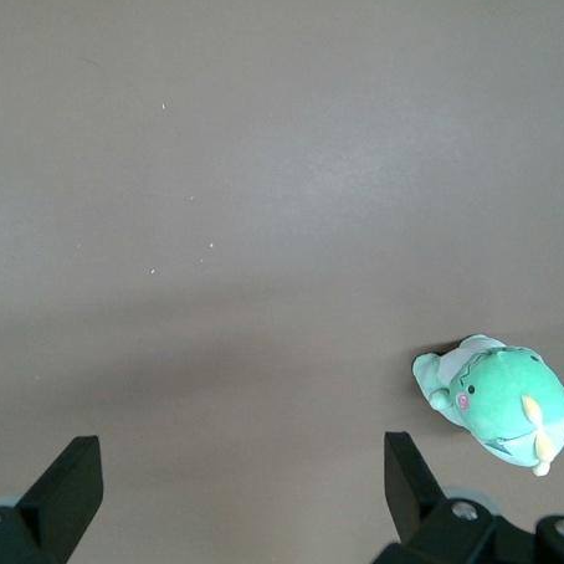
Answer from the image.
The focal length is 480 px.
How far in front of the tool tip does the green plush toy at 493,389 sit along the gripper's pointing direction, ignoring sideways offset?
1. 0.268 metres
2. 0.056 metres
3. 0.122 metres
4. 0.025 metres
1. 0.268 metres
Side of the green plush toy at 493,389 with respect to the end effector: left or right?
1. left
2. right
2. right
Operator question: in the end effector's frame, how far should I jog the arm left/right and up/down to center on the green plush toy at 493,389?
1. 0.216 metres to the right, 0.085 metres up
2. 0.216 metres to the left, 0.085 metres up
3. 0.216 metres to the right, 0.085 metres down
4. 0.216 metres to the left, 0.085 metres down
3. 0.216 metres to the right, 0.085 metres down
